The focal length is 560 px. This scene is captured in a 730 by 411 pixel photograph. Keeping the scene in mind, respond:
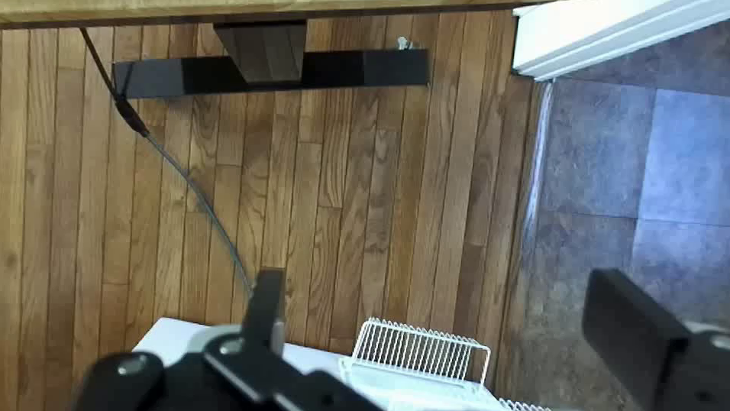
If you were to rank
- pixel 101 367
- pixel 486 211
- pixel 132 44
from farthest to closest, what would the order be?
1. pixel 486 211
2. pixel 132 44
3. pixel 101 367

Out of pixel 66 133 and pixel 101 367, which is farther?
pixel 66 133

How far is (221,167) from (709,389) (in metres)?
1.199

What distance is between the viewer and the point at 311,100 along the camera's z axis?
1.235 meters

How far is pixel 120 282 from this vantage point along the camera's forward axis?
4.059 feet

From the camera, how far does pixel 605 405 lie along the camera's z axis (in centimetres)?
134.8

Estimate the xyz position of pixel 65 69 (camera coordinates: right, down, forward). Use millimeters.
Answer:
(-643, -293, 1177)

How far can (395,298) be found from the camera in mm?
1296

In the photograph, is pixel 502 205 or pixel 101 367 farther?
pixel 502 205

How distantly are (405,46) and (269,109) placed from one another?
1.066 feet

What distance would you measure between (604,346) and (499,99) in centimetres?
117.8

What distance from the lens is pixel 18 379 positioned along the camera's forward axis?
1.239 m

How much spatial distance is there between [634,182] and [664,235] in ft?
0.483

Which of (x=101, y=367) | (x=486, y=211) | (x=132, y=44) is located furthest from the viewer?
(x=486, y=211)

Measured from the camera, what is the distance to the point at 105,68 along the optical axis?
1.173 metres

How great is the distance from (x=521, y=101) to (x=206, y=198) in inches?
28.89

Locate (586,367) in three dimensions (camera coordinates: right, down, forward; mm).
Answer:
(520, 382, 1339)

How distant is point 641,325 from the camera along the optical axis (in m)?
0.134

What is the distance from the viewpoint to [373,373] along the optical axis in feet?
3.964

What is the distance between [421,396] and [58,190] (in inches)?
35.40

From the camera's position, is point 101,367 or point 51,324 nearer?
point 101,367

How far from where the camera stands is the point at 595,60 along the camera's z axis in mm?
1075

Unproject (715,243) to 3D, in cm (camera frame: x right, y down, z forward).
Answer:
(80.6, 8.9, 134.3)
